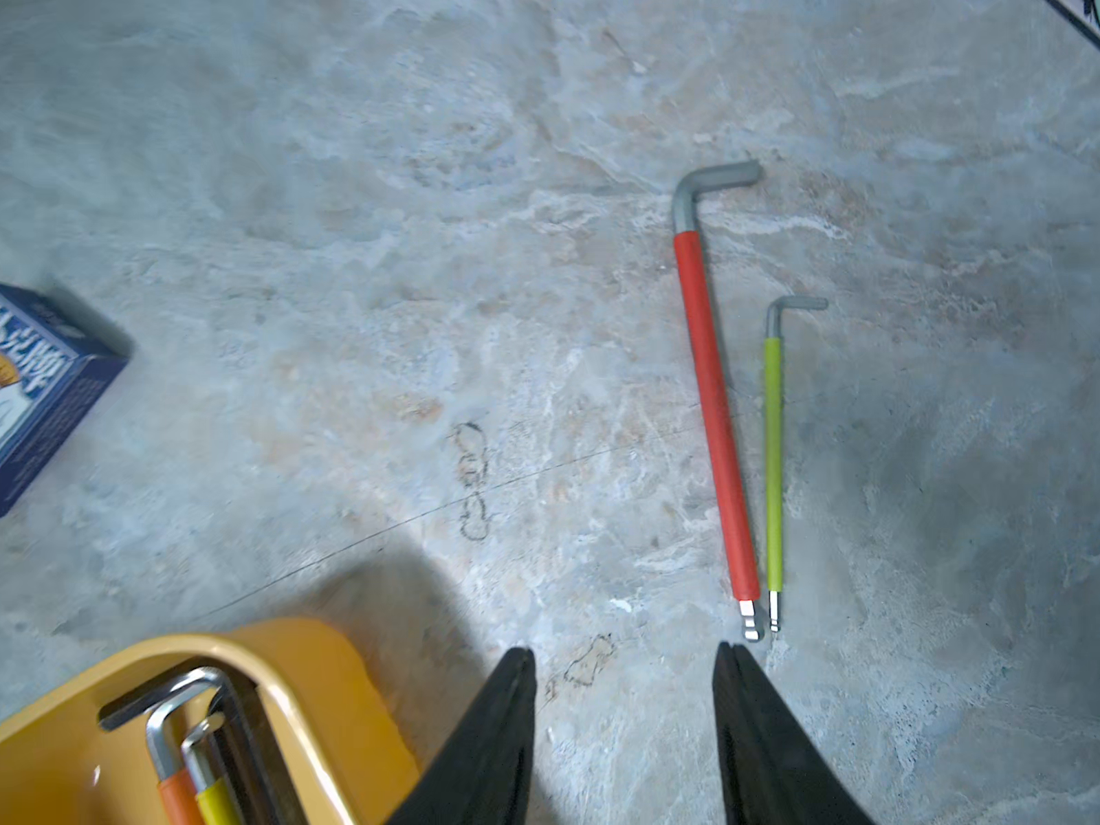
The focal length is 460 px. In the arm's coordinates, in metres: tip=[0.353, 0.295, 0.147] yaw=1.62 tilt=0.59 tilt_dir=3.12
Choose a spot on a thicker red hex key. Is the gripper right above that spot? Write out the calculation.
Thicker red hex key: at (714, 414)
Spot straight below the gripper: (603, 552)
Error right in the picture ≈ 0.055 m
Error up in the picture ≈ 0.065 m
Picture right, in the arm's axes = (cos(yaw), sin(yaw)) = (cos(1.62), sin(1.62)) = (-0.049, 0.999)
Picture up, in the arm's axes = (-sin(yaw), cos(yaw)) = (-0.999, -0.049)
Move = error right × picture right + error up × picture up = 0.055 × (-0.049, 0.999) + 0.065 × (-0.999, -0.049) = (-0.068, 0.052) m
New position = tip + move = (0.353, 0.295) + (-0.068, 0.052) = (0.285, 0.347) m
Length of the move = √((-0.068)² + 0.052²) = 0.086 m
Lined up (within 0.02 m)? 0.086 ≥ 0.02, so no
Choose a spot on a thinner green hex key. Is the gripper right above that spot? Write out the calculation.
Thinner green hex key: at (774, 465)
Spot straight below the gripper: (603, 552)
Error right in the picture ≈ 0.087 m
Error up in the picture ≈ 0.042 m
Picture right, in the arm's axes = (cos(yaw), sin(yaw)) = (cos(1.62), sin(1.62)) = (-0.049, 0.999)
Picture up, in the arm's axes = (-sin(yaw), cos(yaw)) = (-0.999, -0.049)
Move = error right × picture right + error up × picture up = 0.087 × (-0.049, 0.999) + 0.042 × (-0.999, -0.049) = (-0.046, 0.085) m
New position = tip + move = (0.353, 0.295) + (-0.046, 0.085) = (0.307, 0.380) m
Length of the move = √((-0.046)² + 0.085²) = 0.097 m
Lined up (within 0.02 m)? 0.097 ≥ 0.02, so no
